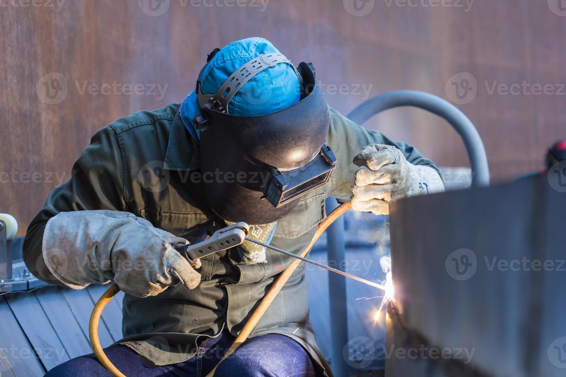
Does a 1.7 feet opening suffice to grasp the welding helmet at pixel (262, 147) across its width? yes
Please work out how wide the worker's right glove at pixel (115, 253) is. I need it in feet. approximately 0.4 feet
